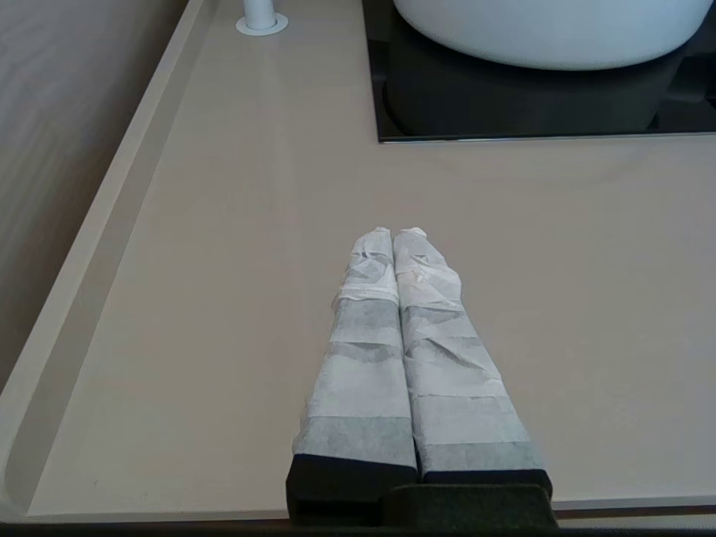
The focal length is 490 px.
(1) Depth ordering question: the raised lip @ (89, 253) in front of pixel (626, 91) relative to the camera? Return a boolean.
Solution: True
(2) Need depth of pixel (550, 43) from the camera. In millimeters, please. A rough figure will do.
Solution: Its depth is about 426 mm.
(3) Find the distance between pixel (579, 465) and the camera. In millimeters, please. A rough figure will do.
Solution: Looks like 232 mm.
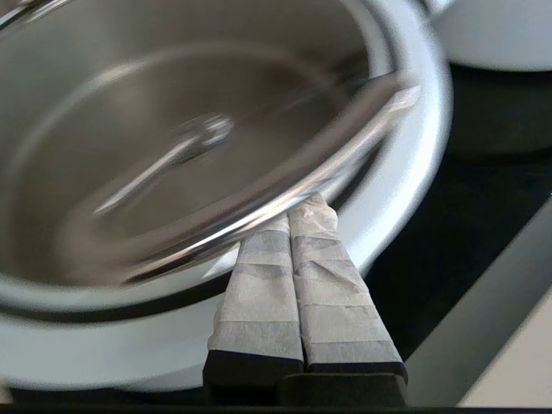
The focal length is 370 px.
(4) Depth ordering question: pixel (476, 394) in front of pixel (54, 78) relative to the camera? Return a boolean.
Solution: True
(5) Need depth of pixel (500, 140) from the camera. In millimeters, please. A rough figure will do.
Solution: Its depth is about 337 mm.
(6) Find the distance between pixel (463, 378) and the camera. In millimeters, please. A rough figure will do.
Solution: Looks like 237 mm.
